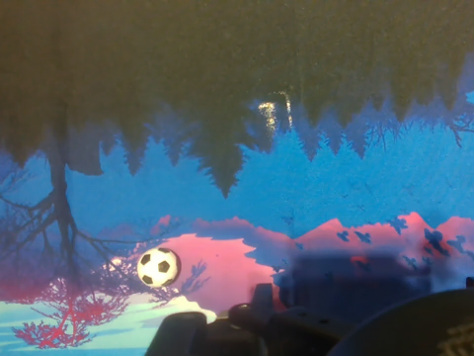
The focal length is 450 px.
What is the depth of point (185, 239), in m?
0.428
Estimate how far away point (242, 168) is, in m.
0.426
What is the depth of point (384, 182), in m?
0.426
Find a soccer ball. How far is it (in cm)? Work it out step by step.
Location: (158, 263)
Edge pixels: (137, 267), (180, 267)
Apparent size = 180 - 137 = 43 px
Physical size ~ 3.7 cm
Distance = focal length * physical size / apparent size = 450 * 3.7 / 43 = 38.7 cm
